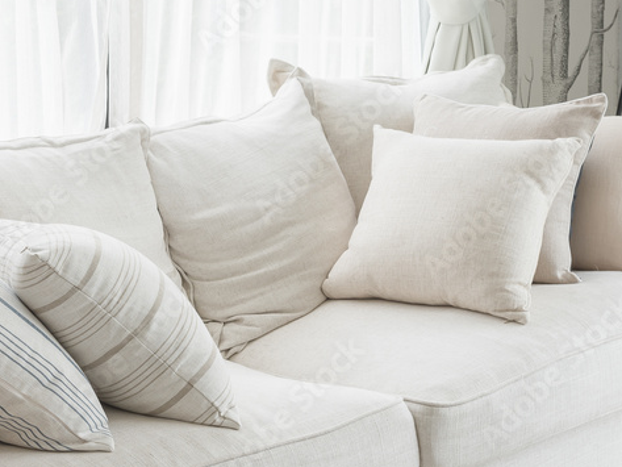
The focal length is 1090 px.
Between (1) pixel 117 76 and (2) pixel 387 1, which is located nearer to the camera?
(1) pixel 117 76

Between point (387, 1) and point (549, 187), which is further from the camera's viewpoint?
point (387, 1)

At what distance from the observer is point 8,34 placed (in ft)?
7.98

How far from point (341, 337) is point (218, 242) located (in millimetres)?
338

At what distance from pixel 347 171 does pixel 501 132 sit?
1.20ft

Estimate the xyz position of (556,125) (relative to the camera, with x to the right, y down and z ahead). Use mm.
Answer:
(546, -243, 2520)

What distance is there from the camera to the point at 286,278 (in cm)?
239

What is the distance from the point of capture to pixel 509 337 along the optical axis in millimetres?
2166

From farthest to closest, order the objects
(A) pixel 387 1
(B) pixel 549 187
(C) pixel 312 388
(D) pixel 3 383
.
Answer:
(A) pixel 387 1 → (B) pixel 549 187 → (C) pixel 312 388 → (D) pixel 3 383

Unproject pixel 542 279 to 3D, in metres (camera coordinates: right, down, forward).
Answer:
(0.51, 0.10, 2.50)

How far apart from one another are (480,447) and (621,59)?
8.26ft

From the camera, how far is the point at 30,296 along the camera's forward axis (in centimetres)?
161

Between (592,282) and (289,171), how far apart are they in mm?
706

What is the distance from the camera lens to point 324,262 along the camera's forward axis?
2460 millimetres

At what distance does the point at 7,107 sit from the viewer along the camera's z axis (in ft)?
8.07

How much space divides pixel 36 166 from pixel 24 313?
56cm

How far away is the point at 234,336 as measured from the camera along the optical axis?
2281mm

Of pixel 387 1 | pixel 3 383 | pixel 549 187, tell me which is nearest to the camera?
pixel 3 383

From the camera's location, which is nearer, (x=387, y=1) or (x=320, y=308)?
(x=320, y=308)

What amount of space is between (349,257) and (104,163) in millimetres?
577

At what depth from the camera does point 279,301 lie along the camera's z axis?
7.78 ft

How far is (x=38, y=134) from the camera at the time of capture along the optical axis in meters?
2.52

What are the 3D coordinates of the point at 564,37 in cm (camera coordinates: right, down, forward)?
(88, -68, 391)
